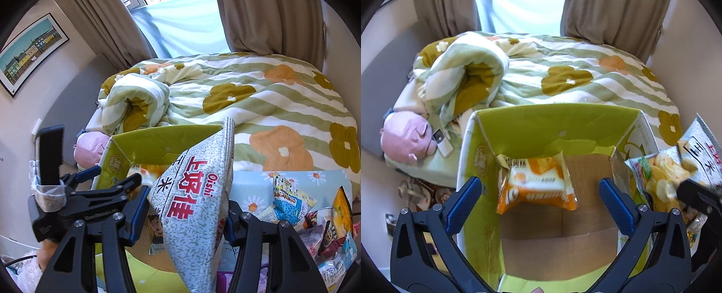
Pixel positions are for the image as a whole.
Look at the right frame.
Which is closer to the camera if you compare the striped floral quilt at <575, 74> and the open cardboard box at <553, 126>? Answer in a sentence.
The open cardboard box is closer.
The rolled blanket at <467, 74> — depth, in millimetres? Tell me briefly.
Around 313 mm.
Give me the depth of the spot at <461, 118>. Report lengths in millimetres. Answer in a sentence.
It's 342 mm away.
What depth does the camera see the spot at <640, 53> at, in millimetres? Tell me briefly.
871 mm or so.
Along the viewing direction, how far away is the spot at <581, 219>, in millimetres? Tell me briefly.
Roughly 203 mm.
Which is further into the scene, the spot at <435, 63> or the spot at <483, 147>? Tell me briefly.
the spot at <435, 63>
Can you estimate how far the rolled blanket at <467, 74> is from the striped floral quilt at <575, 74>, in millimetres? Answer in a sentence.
I'd say 490 mm.
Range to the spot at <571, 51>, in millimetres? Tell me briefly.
690 mm.
